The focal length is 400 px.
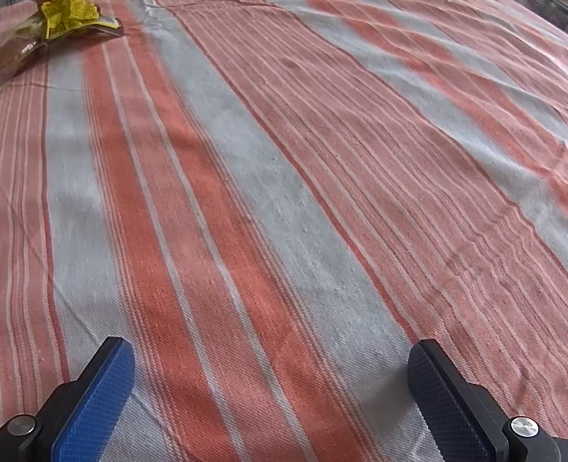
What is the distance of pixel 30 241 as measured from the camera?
142mm

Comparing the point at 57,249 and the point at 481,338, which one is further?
the point at 57,249

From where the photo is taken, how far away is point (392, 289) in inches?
5.23

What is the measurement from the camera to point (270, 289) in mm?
133

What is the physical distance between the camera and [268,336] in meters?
0.122

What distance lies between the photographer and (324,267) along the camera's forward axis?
138 mm

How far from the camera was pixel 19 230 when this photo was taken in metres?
0.146

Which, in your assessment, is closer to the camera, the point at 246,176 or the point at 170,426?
the point at 170,426

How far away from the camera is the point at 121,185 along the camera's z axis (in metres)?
0.162

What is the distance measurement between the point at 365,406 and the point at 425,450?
0.077 feet

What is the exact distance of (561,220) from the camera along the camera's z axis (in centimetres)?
15.5

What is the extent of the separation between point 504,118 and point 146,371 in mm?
224

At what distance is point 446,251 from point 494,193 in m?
0.047

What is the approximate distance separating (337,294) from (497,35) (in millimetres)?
307

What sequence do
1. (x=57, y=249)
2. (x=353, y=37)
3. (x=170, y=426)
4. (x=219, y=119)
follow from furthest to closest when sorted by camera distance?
(x=353, y=37) > (x=219, y=119) > (x=57, y=249) > (x=170, y=426)

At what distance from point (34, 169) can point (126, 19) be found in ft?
0.623

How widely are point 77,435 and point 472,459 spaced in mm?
85

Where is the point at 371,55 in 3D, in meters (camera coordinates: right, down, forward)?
(0.058, -0.114, 0.237)

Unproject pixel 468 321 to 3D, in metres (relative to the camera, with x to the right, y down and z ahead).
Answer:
(0.064, 0.031, 0.124)

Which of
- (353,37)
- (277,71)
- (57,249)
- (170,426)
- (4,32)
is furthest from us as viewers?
(4,32)

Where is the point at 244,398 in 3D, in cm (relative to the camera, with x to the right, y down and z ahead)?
(-1.1, 4.9, 10.9)

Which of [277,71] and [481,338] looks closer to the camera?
[481,338]

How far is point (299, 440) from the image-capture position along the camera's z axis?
10.1 centimetres
